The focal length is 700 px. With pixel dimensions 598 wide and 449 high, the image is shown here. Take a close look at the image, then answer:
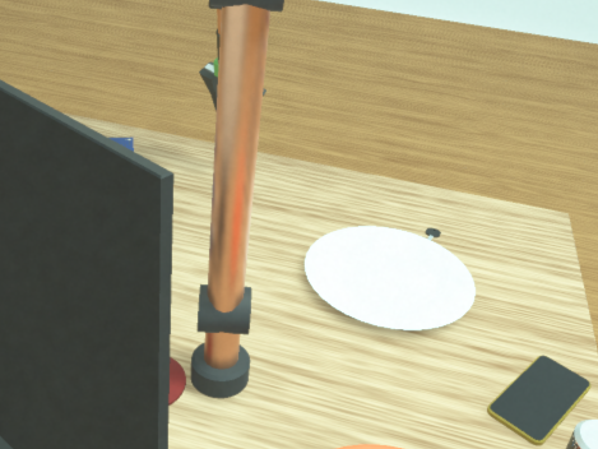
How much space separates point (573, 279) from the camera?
109.5 centimetres

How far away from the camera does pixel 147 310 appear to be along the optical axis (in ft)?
1.197

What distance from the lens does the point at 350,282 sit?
3.341 ft

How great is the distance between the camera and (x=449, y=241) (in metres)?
1.148

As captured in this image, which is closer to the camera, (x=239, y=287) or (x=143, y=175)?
(x=143, y=175)

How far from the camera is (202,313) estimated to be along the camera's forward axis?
0.751 m

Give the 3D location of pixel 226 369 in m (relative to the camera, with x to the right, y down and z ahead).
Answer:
(-0.083, 0.164, 0.801)

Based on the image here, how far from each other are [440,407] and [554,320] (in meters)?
0.264

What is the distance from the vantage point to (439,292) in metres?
1.020

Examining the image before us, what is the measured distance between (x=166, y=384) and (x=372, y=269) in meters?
0.685

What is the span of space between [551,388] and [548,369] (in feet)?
0.112

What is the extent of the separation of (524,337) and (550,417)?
0.150 m

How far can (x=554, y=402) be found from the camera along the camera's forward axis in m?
0.857

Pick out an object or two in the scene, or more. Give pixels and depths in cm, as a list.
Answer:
- phone [538,399]: 85.8 cm
- plate [389,278]: 103.7 cm

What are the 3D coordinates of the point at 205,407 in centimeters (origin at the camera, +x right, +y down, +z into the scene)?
(-10.5, 20.6, 79.6)

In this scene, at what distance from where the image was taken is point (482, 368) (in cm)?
90.5
